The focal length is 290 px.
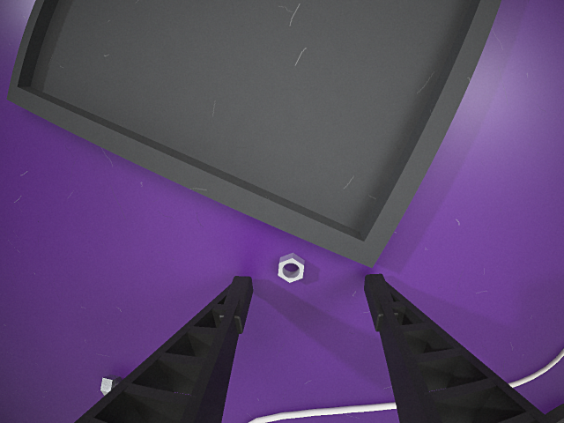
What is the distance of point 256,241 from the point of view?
114mm

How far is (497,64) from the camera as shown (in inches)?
3.29

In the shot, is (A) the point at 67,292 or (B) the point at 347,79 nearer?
(B) the point at 347,79

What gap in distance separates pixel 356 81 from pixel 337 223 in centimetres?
5.1

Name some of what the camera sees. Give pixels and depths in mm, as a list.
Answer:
- nut (291,274): 115 mm

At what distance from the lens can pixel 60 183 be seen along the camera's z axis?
11.4cm

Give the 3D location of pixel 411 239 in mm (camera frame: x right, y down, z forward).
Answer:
(52, 11, 109)

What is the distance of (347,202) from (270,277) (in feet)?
0.15

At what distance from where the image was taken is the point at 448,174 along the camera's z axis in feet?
0.33

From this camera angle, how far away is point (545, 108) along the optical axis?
0.280 ft

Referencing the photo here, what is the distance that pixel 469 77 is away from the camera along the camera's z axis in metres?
0.08

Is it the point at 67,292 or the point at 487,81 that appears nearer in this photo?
the point at 487,81

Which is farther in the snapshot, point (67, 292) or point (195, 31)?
point (67, 292)

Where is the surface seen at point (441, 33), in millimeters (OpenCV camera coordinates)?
(56, -65, 81)

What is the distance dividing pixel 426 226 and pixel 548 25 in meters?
0.12

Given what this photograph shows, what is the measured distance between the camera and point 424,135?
0.09 metres

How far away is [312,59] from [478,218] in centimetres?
9.2

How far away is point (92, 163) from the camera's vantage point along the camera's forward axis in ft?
0.36
